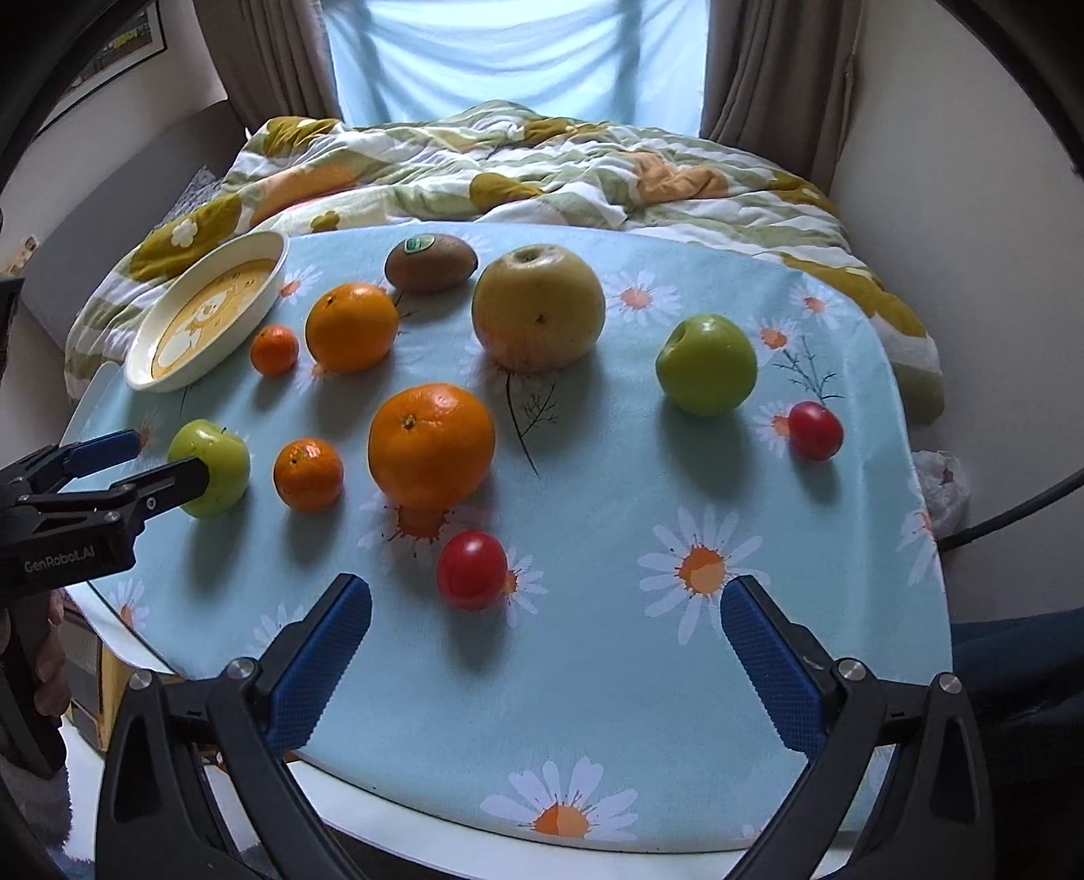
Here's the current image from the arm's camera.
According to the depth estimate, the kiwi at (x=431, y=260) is 10 in from the camera.
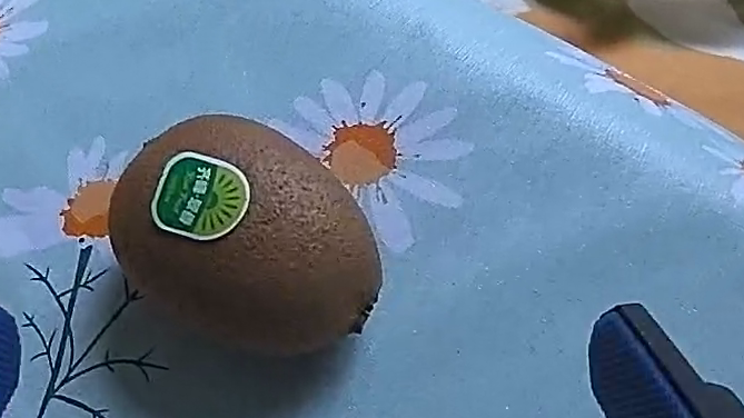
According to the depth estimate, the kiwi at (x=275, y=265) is 5 in from the camera.
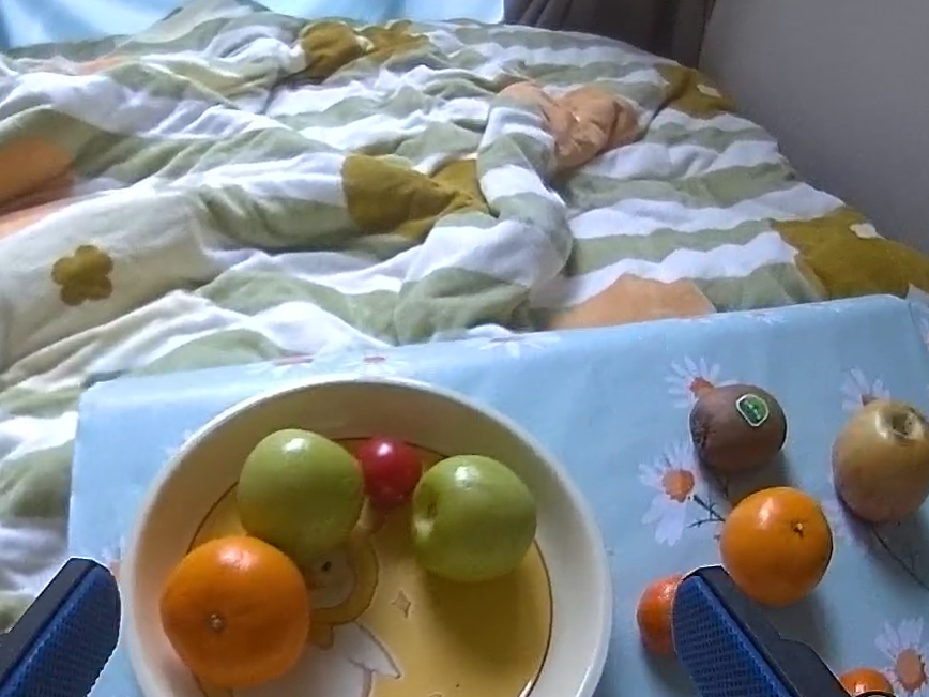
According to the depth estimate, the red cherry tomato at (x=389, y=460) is 11 in from the camera.
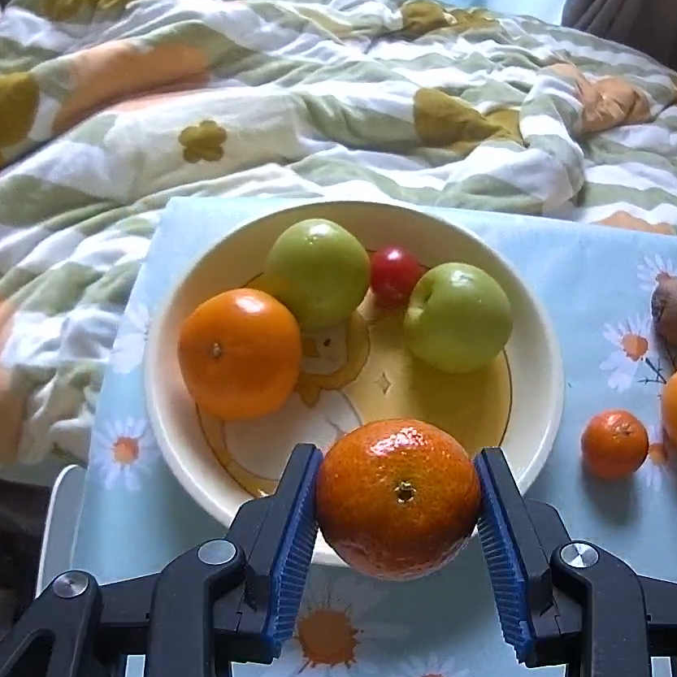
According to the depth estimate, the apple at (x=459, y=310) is 9 in from the camera.
